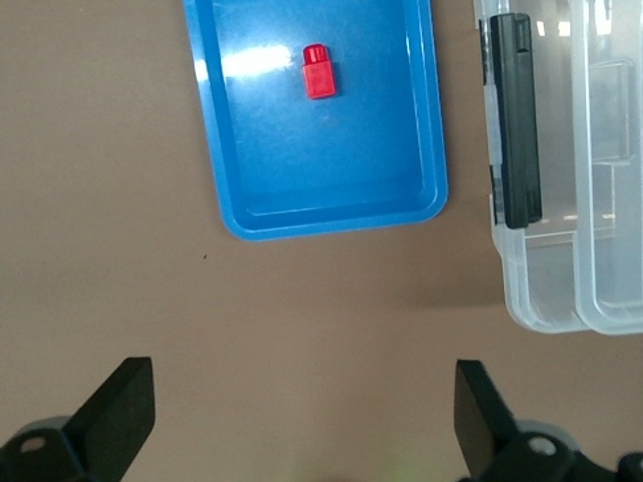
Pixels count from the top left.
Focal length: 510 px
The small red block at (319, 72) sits 444 mm from the gripper's fingertips.
